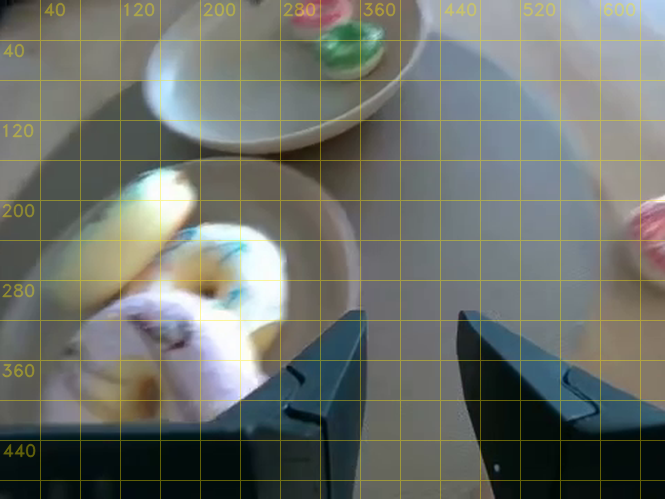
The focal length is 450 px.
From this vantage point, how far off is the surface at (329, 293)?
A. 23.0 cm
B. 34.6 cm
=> A. 23.0 cm
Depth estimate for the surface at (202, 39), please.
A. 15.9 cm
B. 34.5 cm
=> B. 34.5 cm
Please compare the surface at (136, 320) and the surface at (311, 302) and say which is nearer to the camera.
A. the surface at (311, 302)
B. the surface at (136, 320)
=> B. the surface at (136, 320)
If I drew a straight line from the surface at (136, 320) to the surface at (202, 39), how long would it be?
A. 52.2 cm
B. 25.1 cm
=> B. 25.1 cm
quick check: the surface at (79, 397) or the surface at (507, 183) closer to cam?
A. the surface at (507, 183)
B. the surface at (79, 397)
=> B. the surface at (79, 397)
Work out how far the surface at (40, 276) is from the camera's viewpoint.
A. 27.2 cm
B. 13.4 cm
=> A. 27.2 cm
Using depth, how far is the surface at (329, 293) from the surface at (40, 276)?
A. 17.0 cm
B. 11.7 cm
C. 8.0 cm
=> A. 17.0 cm
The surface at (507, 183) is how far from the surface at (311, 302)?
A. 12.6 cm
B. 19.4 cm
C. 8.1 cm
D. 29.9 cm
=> A. 12.6 cm
